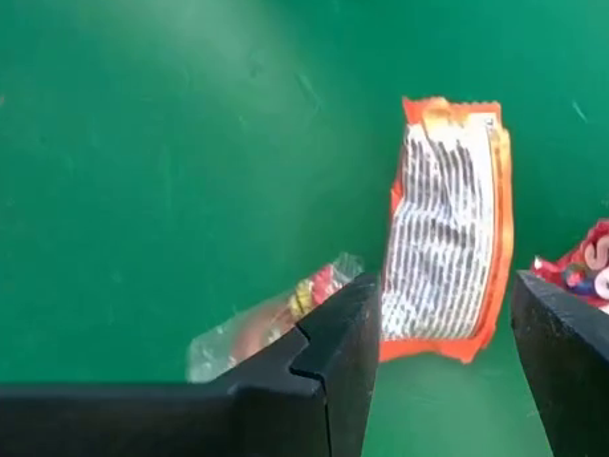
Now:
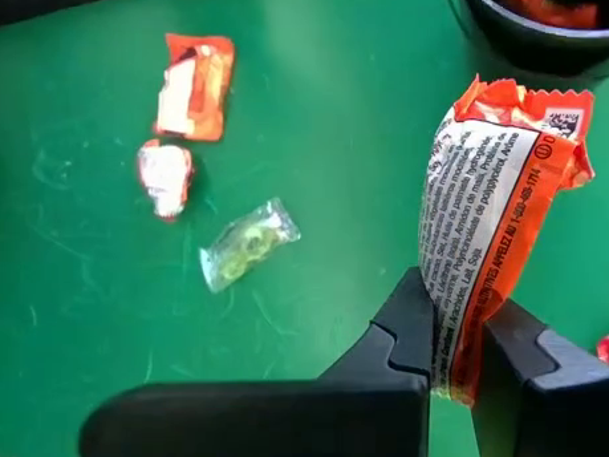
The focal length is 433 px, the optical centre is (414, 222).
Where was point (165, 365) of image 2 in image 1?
out of view
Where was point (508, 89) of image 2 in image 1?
moved
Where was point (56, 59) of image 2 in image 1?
out of view
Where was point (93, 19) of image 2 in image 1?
out of view
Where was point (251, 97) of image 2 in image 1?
out of view
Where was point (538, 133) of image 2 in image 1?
moved
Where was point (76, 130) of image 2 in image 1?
out of view
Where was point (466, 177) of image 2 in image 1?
moved
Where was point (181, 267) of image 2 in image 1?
out of view
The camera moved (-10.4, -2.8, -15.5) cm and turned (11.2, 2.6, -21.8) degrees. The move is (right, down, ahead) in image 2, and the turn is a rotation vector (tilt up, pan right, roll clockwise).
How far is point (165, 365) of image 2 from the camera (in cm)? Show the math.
Match in image 1: out of view, so can't triangulate
Estimated depth ≈ 30.5 cm
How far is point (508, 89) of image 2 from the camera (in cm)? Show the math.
Match in image 1: it moved, so can't triangulate
Estimated depth ≈ 8.8 cm
